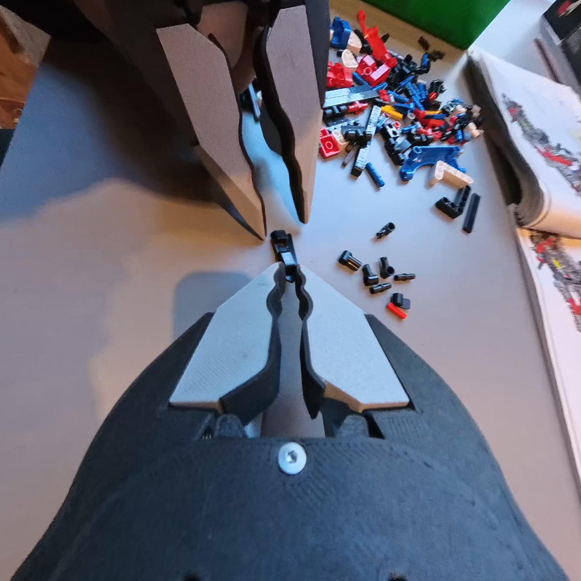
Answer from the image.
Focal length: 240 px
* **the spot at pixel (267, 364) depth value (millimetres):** 74
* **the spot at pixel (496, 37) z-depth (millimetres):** 355
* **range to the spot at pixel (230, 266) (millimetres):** 155
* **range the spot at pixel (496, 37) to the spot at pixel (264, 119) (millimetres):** 449
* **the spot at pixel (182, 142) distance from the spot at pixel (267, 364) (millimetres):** 176
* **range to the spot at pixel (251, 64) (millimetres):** 144
